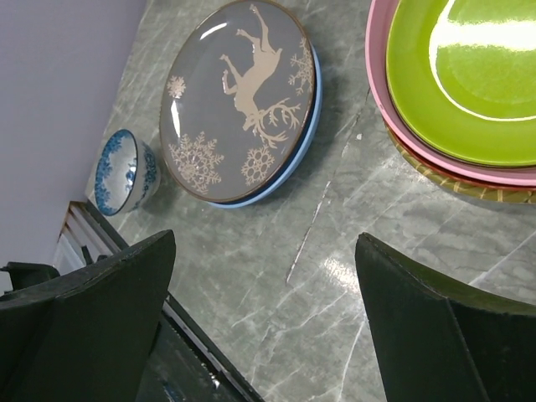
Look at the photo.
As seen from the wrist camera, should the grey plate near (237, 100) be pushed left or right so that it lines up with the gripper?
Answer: Right
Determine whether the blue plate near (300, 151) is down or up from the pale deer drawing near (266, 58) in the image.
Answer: Down
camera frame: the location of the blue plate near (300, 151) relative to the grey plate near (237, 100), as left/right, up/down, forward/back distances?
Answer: 6.2cm right, 6.6cm down, 7.3cm back
